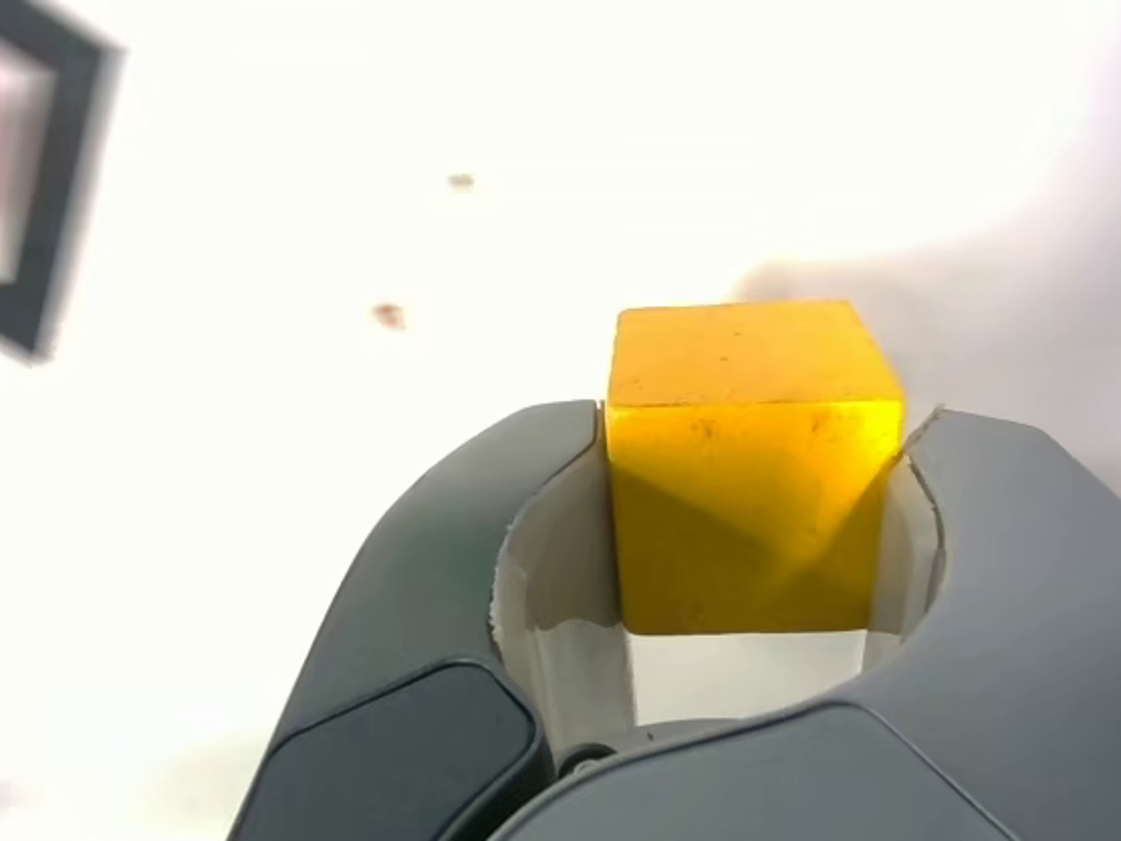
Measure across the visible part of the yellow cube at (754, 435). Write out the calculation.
True size ≈ 5.1 cm
Edge pixels: (751, 303), (760, 631)
Size in the image = √((760 - 751)² + (631 - 303)²) = 328 px
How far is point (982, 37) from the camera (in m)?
0.16
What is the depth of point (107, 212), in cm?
19.7
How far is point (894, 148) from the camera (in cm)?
16.9
